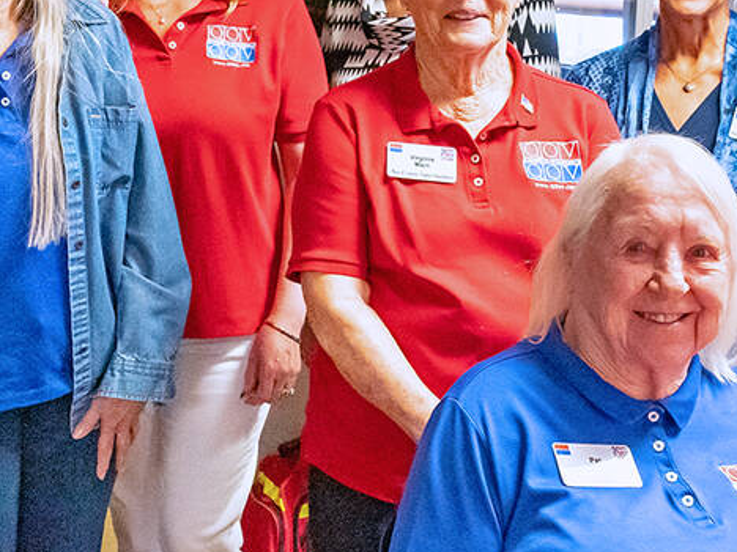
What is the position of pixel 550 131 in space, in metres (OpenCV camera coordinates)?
(0.26, -0.21, 2.05)

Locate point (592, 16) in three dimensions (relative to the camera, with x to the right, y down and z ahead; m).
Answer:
(0.73, -0.85, 4.62)

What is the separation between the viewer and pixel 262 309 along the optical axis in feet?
8.04

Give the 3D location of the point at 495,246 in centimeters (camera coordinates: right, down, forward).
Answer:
(18, -4, 197)

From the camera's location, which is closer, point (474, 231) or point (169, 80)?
point (474, 231)

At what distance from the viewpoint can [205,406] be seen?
7.95 ft

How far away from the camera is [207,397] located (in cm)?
242

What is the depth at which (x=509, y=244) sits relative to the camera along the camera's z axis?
6.48ft

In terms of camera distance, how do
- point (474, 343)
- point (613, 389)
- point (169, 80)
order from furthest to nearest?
point (169, 80), point (474, 343), point (613, 389)

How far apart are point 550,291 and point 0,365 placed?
0.85m

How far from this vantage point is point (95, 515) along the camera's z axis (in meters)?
2.17

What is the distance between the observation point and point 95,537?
2.20m

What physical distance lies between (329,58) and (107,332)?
87 cm

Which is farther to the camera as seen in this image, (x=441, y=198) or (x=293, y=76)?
(x=293, y=76)

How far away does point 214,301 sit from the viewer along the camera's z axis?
240cm

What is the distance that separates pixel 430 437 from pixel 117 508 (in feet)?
3.98

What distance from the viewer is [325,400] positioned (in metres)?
2.05

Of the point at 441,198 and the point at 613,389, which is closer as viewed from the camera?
the point at 613,389

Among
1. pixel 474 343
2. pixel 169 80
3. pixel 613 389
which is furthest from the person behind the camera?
pixel 169 80

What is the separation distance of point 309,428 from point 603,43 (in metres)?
2.84

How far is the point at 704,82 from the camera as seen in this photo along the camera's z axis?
2.47m

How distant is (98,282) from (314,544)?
50 centimetres

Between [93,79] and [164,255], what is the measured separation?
0.29 m
